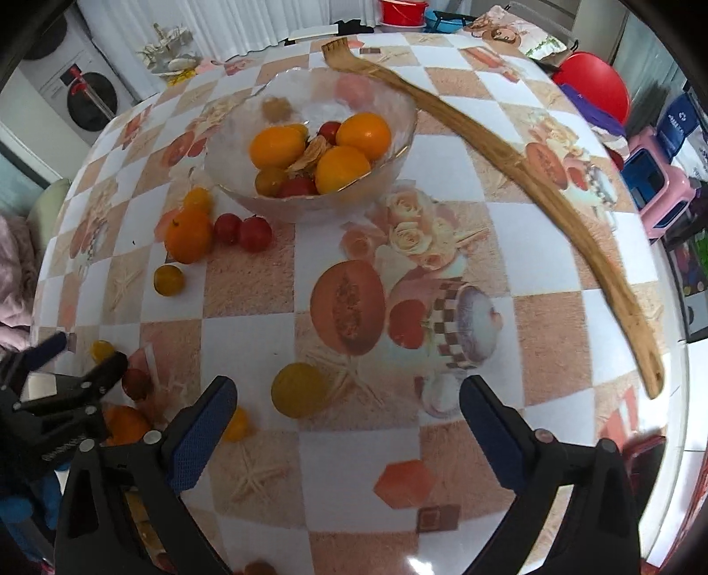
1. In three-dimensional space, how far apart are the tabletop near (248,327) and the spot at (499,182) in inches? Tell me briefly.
It's about 7.7 inches.
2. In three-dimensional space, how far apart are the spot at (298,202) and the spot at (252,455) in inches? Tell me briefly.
Around 5.5 inches, point to point.
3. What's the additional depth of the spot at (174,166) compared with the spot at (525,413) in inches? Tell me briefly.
The spot at (174,166) sits 3.1 inches further back.
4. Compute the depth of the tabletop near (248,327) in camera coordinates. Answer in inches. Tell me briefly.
It's roughly 6.0 inches from the lens.
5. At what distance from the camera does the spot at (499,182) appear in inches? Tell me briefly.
6.3 inches.
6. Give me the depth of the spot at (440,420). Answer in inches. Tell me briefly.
Its depth is about 5.0 inches.
